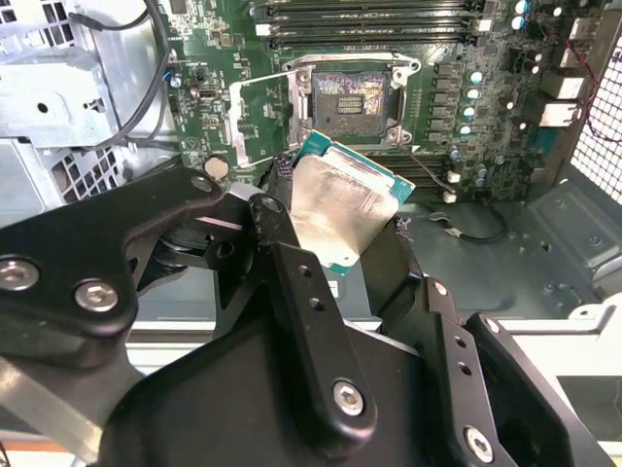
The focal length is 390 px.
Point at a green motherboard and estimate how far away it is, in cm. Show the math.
Location: (445, 83)
Opposite edges: (170, 101), (577, 101)
Apparent span = 577 - 170 = 407 px
Actual span ≈ 30.0 cm
Distance = focal length · actual span / apparent span = 390 · 30.0 / 407 = 28.7 cm
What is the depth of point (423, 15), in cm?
26.4
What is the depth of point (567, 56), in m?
0.26
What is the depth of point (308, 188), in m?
0.14
